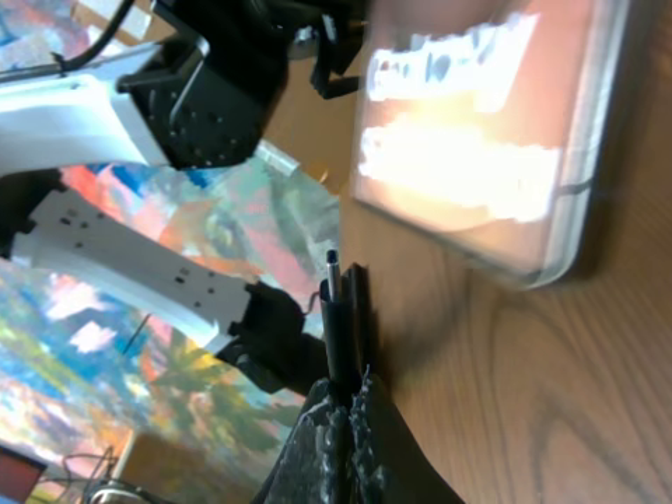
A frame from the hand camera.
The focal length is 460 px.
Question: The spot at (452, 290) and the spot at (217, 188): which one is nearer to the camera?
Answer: The spot at (452, 290).

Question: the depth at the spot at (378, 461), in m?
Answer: 0.064 m.

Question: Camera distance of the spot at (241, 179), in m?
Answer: 1.019 m.

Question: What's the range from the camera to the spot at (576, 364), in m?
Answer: 0.306 m.

